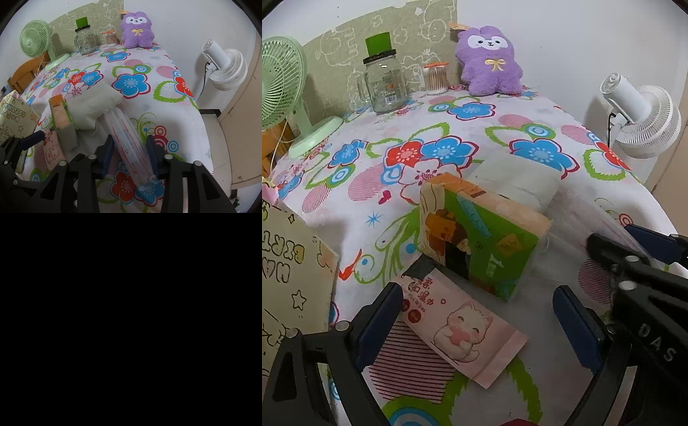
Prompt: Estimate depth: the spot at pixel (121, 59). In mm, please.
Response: 288 mm

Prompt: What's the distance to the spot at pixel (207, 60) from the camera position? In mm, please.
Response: 467 mm

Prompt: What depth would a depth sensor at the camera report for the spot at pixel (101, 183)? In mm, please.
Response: 98 mm

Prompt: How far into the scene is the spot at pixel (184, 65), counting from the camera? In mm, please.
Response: 537 mm

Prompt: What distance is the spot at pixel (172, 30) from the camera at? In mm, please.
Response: 372 mm

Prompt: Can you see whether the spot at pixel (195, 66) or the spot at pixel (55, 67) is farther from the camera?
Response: The spot at pixel (195, 66)

